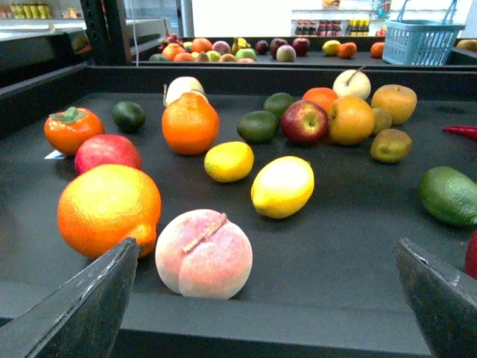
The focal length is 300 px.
If this photo were rotated 90 degrees counterclockwise, would the avocado end up below or above the peach?
Answer: above
Which thirds line would the avocado have to cross the centre of the frame to reach: right or left?
Answer: left
Turned a quarter turn clockwise, would the larger lemon at pixel [282, 186] sit above the peach in the picture?
Answer: no
Considering only the peach and the avocado, is the peach in the foreground or the background?
Answer: the foreground
If the camera were rotated 180 degrees about its viewing axis, would the larger lemon at pixel [282, 186] appear to the right of the gripper?
Answer: no
